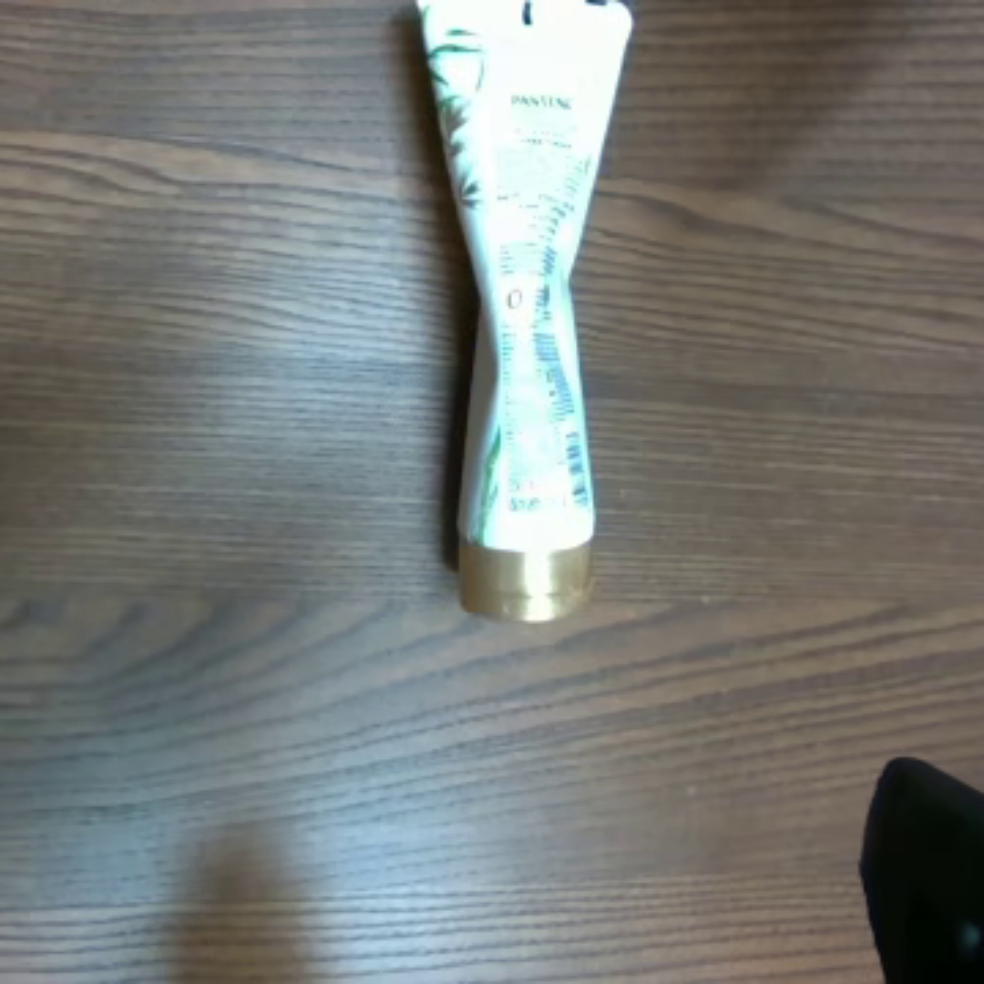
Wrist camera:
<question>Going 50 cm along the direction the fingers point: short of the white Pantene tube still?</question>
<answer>Nope</answer>
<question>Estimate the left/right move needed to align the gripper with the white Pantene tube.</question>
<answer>Right 4.5 cm</answer>
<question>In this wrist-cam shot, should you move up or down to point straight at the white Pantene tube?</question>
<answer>Up</answer>
